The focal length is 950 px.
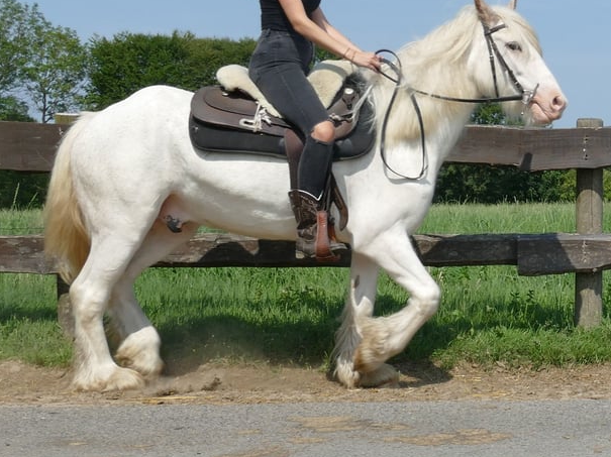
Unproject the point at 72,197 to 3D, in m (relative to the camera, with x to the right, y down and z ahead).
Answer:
(-1.57, -0.21, 6.41)

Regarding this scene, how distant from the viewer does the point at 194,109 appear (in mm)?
6041

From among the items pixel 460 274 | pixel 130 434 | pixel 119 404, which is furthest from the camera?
pixel 460 274

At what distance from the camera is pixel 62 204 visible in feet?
21.1

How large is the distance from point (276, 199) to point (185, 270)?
2937 mm

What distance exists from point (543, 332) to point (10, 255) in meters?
3.96

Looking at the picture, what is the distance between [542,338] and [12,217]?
17.9 feet

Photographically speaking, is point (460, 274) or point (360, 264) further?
point (460, 274)

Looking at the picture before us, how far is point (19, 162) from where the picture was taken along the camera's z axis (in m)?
6.90

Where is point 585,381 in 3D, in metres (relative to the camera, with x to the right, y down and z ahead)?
(1.89, 1.04, 6.43)

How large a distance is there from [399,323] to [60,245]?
2.40 metres

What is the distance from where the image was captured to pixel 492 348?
6777 millimetres

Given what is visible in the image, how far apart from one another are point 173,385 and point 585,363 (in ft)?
9.46

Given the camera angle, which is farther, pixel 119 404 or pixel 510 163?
pixel 510 163

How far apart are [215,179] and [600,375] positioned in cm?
297

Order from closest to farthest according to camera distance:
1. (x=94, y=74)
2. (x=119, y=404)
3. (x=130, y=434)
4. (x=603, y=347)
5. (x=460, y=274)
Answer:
(x=130, y=434)
(x=119, y=404)
(x=603, y=347)
(x=460, y=274)
(x=94, y=74)

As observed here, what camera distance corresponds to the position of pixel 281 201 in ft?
19.8

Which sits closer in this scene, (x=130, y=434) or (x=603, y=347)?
(x=130, y=434)

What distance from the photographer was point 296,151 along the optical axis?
5.91 meters

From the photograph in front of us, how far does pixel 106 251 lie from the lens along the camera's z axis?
20.3 feet

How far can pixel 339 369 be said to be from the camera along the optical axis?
637cm

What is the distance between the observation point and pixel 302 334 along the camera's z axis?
7.11 m

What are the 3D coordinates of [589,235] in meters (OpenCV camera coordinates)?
(2.18, 0.05, 7.32)
